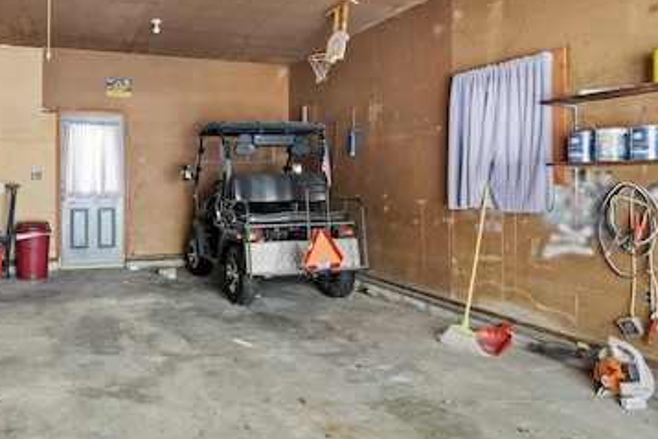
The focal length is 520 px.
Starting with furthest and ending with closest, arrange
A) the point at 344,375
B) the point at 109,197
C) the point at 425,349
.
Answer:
the point at 109,197
the point at 425,349
the point at 344,375

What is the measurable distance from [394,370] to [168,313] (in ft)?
7.52

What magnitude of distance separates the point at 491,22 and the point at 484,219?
1702 mm

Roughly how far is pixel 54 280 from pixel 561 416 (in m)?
5.55

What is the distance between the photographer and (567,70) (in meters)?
4.17

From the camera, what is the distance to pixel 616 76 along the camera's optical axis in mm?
3870

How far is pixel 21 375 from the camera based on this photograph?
121 inches

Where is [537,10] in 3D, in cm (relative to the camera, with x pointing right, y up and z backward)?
(158, 165, -438)

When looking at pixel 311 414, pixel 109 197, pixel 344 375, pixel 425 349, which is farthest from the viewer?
pixel 109 197

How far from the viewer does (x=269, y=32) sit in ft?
20.7

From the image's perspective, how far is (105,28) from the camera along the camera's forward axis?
19.2 ft

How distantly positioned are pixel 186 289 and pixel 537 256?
11.9 ft

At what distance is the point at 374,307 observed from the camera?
17.9 ft

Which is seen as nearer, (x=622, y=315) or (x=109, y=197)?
(x=622, y=315)

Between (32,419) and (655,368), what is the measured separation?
371 centimetres

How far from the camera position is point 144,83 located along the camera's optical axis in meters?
7.21

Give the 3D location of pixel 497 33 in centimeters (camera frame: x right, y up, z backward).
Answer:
(138, 159, -471)

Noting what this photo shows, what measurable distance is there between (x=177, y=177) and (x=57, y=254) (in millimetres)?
2038

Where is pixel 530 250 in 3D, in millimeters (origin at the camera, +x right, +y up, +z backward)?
(1546, -244, -4501)

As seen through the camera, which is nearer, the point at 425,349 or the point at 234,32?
the point at 425,349

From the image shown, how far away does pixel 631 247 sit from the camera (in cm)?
380

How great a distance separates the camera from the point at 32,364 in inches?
129
